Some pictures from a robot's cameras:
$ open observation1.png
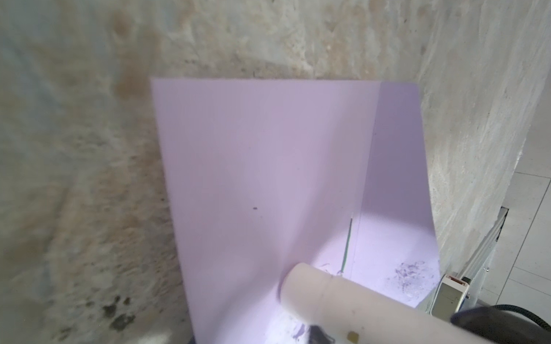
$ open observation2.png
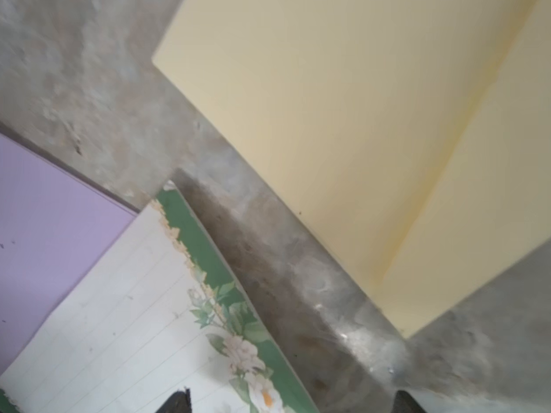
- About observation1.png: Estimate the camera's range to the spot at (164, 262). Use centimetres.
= 7.1
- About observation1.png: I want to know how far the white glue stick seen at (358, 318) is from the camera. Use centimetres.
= 8.4
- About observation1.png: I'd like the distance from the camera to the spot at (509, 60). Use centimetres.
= 25.8
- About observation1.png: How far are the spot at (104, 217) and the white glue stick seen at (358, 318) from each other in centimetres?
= 8.6
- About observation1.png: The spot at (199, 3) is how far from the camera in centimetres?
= 6.4
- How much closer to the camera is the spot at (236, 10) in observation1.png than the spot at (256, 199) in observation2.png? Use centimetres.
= 2.7
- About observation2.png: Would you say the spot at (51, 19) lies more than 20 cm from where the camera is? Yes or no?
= No.
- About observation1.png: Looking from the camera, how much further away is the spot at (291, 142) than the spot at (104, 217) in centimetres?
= 3.3
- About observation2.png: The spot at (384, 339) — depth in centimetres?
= 9.4
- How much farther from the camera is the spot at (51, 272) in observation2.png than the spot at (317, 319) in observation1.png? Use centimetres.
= 3.8
